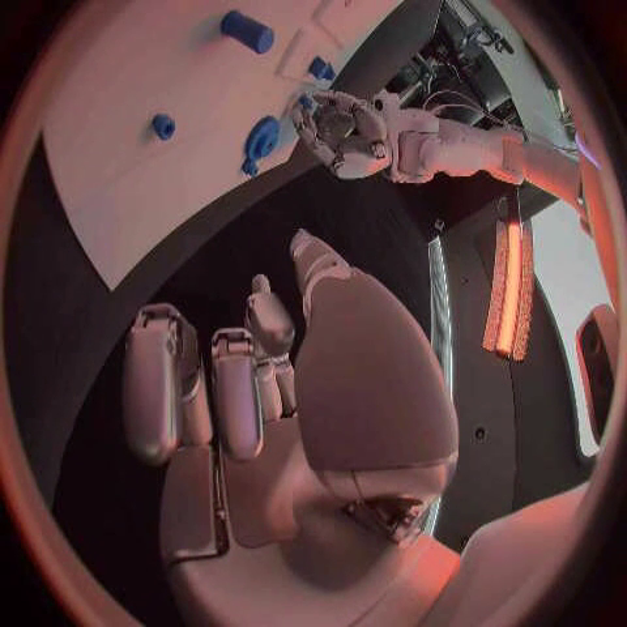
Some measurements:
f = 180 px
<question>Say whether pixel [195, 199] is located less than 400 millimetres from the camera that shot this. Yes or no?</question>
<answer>yes</answer>
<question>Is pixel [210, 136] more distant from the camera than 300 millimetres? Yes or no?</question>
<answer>no</answer>
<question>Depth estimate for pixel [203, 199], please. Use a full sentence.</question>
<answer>In this image, the depth of pixel [203, 199] is roughly 199 millimetres.</answer>
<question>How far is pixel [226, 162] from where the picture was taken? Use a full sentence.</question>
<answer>The distance between the lens and pixel [226, 162] is 188 millimetres.</answer>
